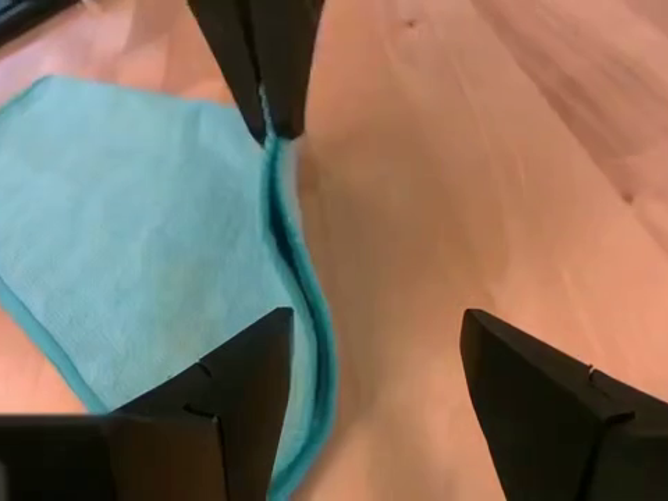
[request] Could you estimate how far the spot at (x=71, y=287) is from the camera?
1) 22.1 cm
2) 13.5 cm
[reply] 1
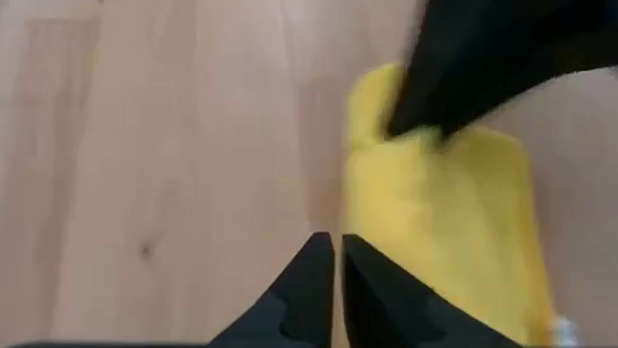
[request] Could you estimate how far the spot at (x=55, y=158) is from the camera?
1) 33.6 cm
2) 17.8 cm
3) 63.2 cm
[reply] 2
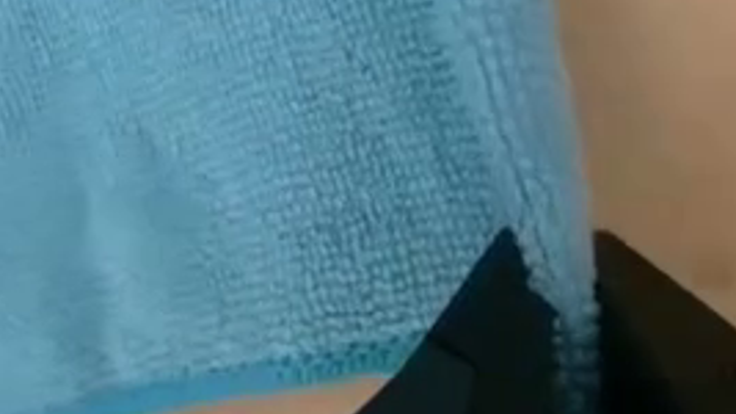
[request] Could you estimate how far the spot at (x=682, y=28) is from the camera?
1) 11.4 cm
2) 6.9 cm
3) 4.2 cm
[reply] 1
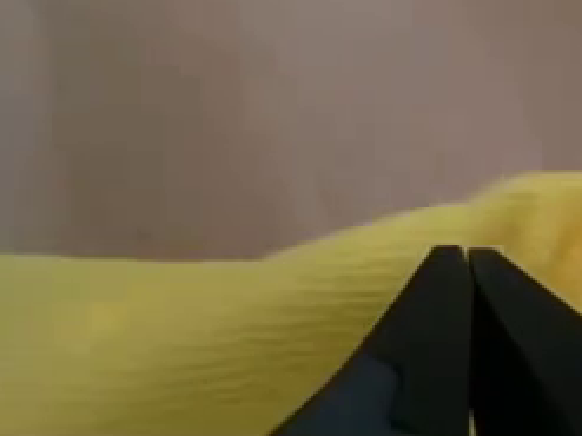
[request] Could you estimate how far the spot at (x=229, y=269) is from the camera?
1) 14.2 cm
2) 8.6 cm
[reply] 1
